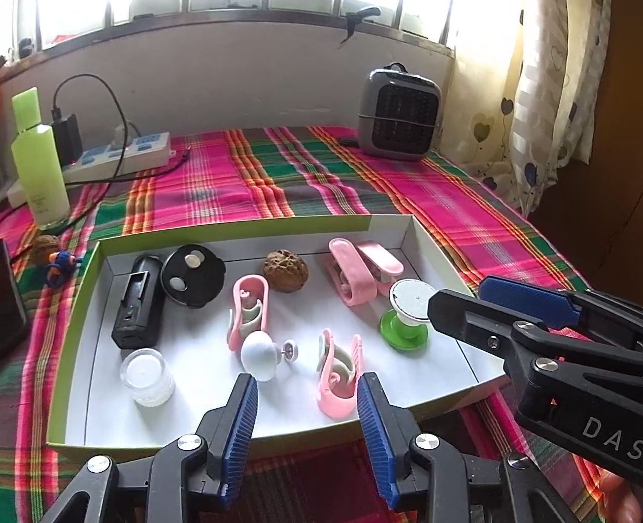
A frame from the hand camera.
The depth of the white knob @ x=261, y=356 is 14.8cm.
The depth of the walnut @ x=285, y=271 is 19.4cm.
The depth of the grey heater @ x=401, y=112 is 39.2cm.
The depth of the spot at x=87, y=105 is 38.6cm.
